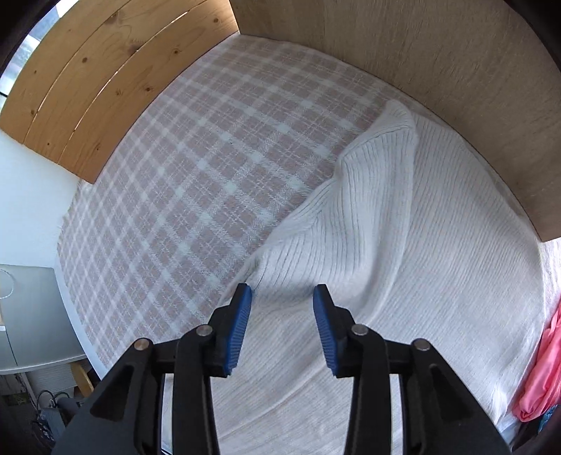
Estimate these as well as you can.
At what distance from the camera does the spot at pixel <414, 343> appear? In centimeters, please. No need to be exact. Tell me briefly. Depth: 6 cm.
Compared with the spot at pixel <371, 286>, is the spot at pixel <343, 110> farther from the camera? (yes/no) Yes.
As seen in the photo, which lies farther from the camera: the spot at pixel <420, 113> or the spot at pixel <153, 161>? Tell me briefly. Farther: the spot at pixel <153, 161>
